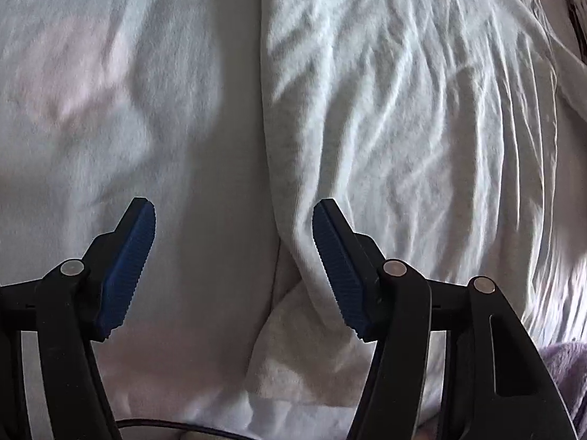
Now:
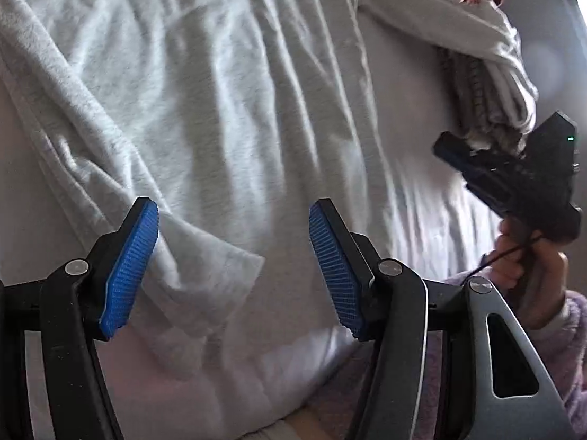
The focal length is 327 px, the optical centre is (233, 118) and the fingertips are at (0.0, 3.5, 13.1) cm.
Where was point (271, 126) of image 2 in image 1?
[499, 184]
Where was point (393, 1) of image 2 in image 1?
[577, 86]
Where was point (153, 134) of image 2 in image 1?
[432, 173]
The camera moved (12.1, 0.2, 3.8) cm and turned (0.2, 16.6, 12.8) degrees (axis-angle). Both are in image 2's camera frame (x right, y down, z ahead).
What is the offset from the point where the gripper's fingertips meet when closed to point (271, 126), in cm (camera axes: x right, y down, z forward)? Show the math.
Same point in image 1: (499, 184)
Lens distortion: too large to triangulate
Estimated depth ~ 19.4 cm
Right of the camera = (x - centre x) * depth / focal length = (271 - 233) * 19.4 / 327 = 2.3 cm
Down from the camera = (y - centre y) * depth / focal length = (126 - 118) * 19.4 / 327 = 0.5 cm
Offset = (right, down, depth) - fingertips = (2.3, 0.5, 19.4) - (0.0, 3.5, 13.1) = (2.3, -3.0, 6.3) cm
Between the fingers? no
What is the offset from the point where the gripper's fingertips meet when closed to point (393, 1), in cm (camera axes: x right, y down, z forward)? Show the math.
Same point in image 1: (577, 86)
Lens distortion: too large to triangulate
Estimated depth ~ 25.9 cm
Right of the camera ~ 14.6 cm
Down from the camera ~ -10.7 cm
Offset = (right, down, depth) - fingertips = (14.6, -10.7, 25.9) - (0.0, 3.5, 13.1) = (14.6, -14.2, 12.8) cm
Between the fingers? no
